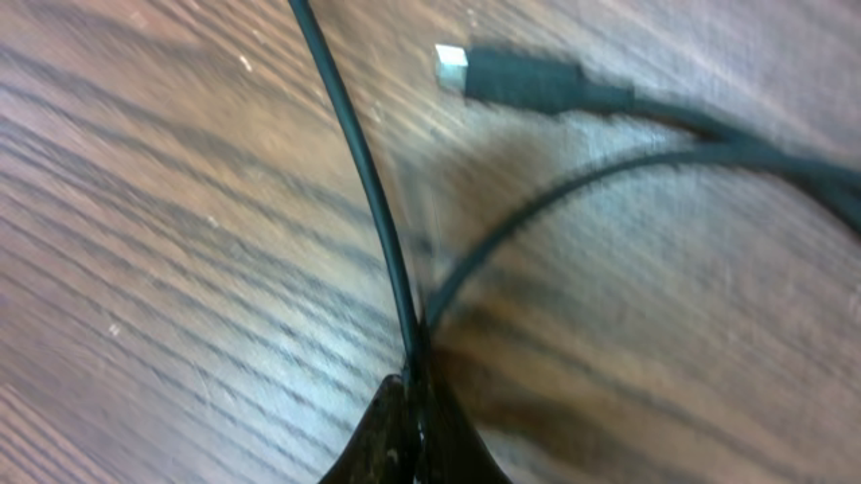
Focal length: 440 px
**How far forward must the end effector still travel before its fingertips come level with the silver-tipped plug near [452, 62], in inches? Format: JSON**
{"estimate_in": 1.4}

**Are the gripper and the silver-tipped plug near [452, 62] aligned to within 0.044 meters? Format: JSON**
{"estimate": false}

